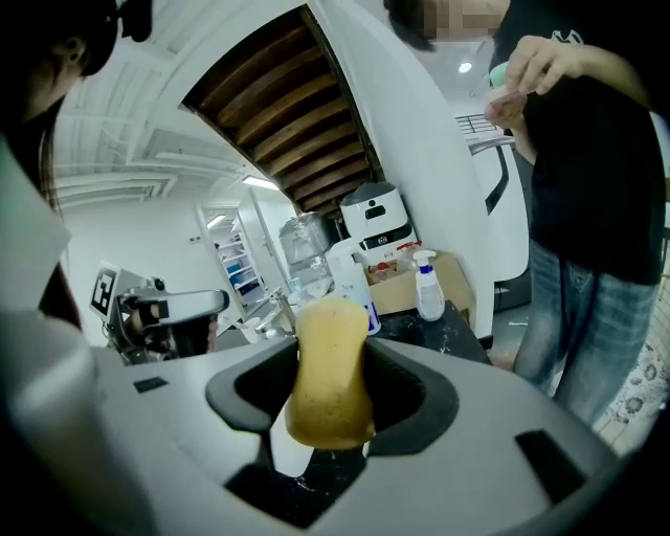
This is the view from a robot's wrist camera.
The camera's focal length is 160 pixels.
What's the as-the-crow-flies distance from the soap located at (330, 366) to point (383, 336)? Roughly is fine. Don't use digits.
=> thirty-two centimetres
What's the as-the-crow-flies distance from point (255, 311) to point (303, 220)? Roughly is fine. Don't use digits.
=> two hundred one centimetres
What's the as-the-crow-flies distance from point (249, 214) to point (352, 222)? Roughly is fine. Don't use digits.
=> two hundred fifteen centimetres
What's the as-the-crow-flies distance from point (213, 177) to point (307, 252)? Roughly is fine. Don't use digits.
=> two hundred twenty-two centimetres
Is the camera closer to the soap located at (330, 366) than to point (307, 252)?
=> yes
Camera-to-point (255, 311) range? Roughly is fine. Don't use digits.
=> two hundred sixty centimetres
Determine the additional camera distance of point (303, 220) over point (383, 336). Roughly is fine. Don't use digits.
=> one hundred sixteen centimetres
